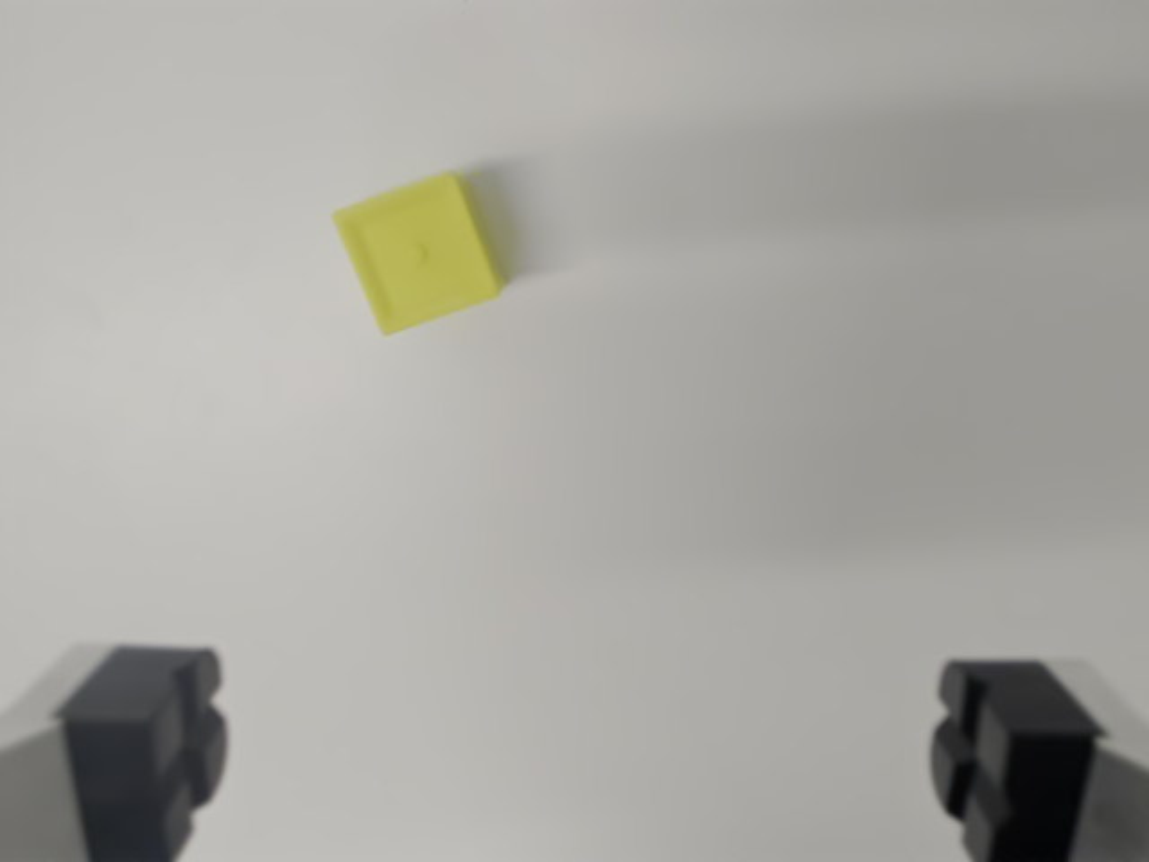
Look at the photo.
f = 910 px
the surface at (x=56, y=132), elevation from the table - 0.0 centimeters
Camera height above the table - 44.3 centimeters
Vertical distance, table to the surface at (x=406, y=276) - 5.0 centimeters
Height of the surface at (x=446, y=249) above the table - 5.0 centimeters
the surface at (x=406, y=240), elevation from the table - 5.0 centimeters
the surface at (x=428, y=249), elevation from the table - 5.0 centimeters
